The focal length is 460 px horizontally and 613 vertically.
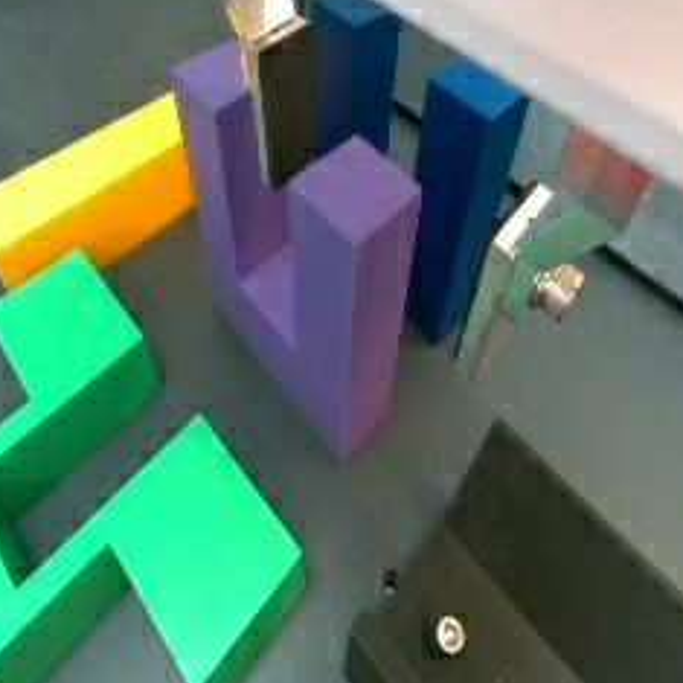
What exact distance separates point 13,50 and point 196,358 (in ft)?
0.618

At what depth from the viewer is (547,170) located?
0.292 metres

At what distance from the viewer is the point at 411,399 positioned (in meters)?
0.224

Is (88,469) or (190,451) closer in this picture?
(190,451)

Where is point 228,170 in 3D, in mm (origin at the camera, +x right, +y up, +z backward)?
(-43, 49, -174)

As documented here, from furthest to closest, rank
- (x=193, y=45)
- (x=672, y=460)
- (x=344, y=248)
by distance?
(x=193, y=45), (x=672, y=460), (x=344, y=248)

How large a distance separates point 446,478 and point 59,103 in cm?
28.6

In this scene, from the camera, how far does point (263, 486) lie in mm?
200

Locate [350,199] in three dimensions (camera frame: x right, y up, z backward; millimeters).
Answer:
(3, 32, -138)

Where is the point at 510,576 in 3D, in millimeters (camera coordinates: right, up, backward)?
(65, -68, -174)

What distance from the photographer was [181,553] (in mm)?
155

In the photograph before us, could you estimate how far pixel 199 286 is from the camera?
0.254 m

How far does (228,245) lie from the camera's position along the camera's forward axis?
0.200 metres

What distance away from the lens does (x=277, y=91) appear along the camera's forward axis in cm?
15.8

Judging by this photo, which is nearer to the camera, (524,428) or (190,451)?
(190,451)

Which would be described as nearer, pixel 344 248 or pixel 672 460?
pixel 344 248

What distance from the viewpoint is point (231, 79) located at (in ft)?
0.551

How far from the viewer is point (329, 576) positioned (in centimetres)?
18.3

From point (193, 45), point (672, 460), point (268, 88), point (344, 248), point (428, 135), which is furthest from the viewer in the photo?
point (193, 45)

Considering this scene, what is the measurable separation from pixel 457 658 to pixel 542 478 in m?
0.058

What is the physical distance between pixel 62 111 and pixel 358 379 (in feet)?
0.807

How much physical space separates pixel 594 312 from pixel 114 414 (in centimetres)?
25.4

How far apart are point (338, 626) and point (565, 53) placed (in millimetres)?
162
